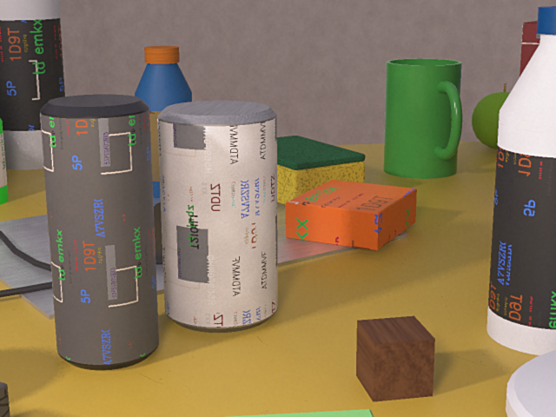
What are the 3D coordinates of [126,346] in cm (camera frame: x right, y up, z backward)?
(-7.6, -6.9, -45.4)

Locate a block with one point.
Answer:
(394,358)

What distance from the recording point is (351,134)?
11.977 feet

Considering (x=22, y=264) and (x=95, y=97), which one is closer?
(x=95, y=97)

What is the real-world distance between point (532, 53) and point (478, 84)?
8.733ft

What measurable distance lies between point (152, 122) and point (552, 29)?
1.346 feet

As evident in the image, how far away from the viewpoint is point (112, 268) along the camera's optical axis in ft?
1.448

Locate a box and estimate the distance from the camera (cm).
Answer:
(351,214), 64.3 cm

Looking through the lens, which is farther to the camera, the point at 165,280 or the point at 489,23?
the point at 489,23

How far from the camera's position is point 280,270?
1.999ft

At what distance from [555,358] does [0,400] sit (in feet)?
0.839

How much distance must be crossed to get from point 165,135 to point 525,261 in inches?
7.89

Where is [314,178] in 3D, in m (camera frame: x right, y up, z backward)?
(0.031, 0.025, -0.755)

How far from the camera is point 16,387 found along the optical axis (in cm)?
43.9

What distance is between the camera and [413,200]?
2.302 ft

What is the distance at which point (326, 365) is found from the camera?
462mm

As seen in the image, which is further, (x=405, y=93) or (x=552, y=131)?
(x=405, y=93)

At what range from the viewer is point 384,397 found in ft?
1.389

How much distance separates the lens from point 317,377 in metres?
0.449
